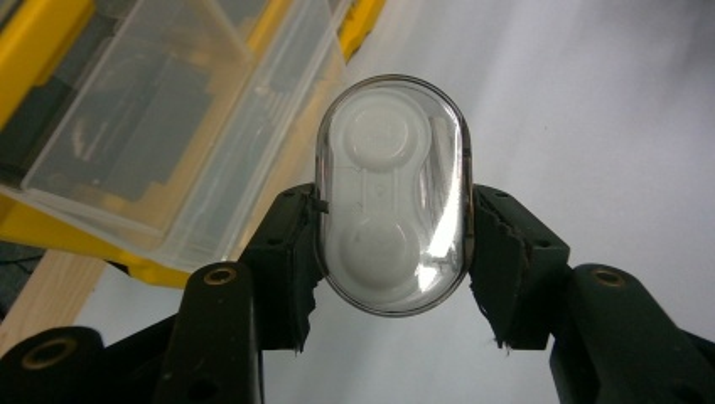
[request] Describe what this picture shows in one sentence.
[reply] A dark two-jawed gripper holds a clear oval case with a white insert above a white surface, beside a yellow and clear plastic storage box.
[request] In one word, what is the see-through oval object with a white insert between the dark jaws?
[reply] Case
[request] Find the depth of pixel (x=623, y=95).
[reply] That's 291 millimetres.
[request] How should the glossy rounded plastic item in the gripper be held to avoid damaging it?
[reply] Grip it gently by its sides so the clear plastic doesn't crack or get scratched.
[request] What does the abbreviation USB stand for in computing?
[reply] Universal Serial Bus
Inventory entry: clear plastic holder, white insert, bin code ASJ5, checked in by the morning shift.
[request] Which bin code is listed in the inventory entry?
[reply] The bin code listed is ASJ5.
